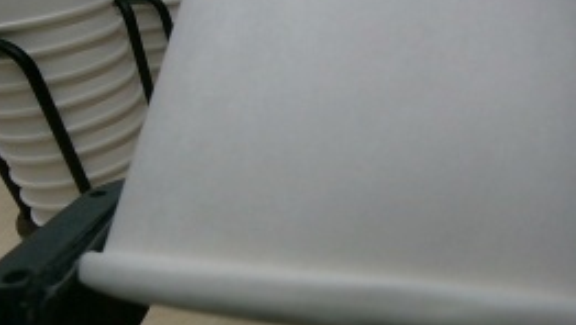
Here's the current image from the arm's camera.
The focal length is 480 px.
- Point to any cup, then give the depth in meters. (Use "skip" if it's out of view.)
- [412, 117], 0.06 m
